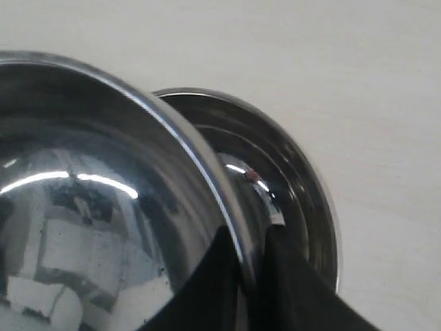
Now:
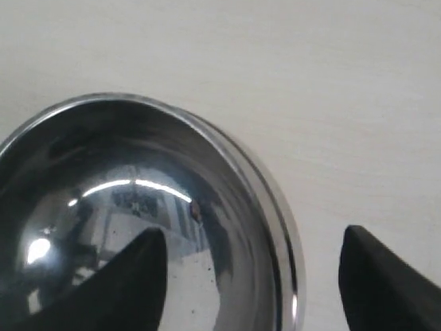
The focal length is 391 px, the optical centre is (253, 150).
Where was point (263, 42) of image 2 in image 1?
[287, 40]
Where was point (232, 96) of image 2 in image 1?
[256, 91]
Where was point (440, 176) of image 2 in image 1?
out of view
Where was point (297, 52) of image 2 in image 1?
[319, 51]
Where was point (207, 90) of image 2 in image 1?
[232, 85]
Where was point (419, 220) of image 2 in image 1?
[433, 211]
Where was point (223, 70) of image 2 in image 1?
[247, 66]
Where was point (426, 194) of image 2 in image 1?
[440, 187]
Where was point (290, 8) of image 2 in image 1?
[314, 8]
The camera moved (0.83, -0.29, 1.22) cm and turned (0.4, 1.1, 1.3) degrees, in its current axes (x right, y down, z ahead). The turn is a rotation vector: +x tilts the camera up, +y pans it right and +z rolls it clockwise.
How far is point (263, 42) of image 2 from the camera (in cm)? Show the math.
Match in image 1: (287, 40)
Lens distortion: small
Without the rotation = (287, 40) rotated by (-0.4, -1.1, -1.3) degrees = (277, 42)
Disparity in x = 277 − 263 = 14 px
Pixels from centre = 277 − 253 = 24 px
Depth = (focal length × move right − pixels from centre × move ahead) / disparity = (391 × 0.83 − 24 × 1.22) / 14 = (324.53 − 29.28) / 14 = 295.25 / 14 = 21.1 cm
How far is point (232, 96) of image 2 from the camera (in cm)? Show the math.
Match in image 1: (256, 91)
Lens distortion: small
Without the rotation = (256, 91) rotated by (-0.4, -1.1, -1.3) degrees = (247, 94)
Disparity in x = 247 − 232 = 15 px
Pixels from centre = 247 − 253 = -6 px
Depth = (focal length × move right − pixels from centre × move ahead) / disparity = (391 × 0.83 − (-6) × 1.22) / 15 = (324.53 − (-7.32)) / 15 = 331.85 / 15 = 22.1 cm
